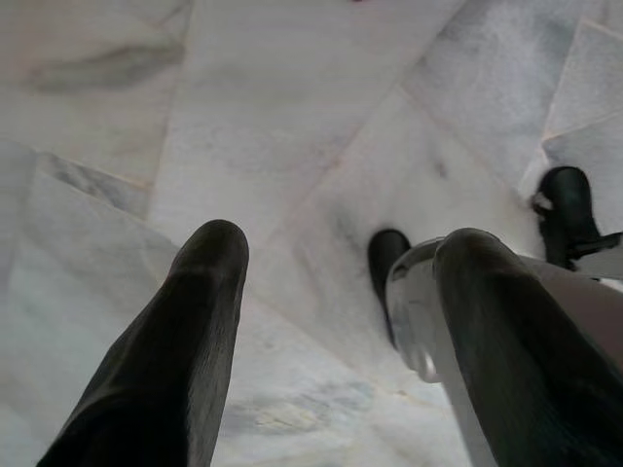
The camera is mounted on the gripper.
* **sensor-to-point <375, 367> distance:** 61.8 centimeters
* **estimated depth of point <458, 36>:** 55.4 centimeters
* **point <353, 336> to point <375, 367> dist:** 6.1 centimeters
* **point <458, 36> to point <231, 57> straight line:** 32.1 centimeters
* **measured distance point <163, 212> to point <450, 17>:** 50.5 centimeters
* **point <163, 212> distance to camera:** 60.6 centimeters
* **point <353, 336> camera depth:** 61.3 centimeters
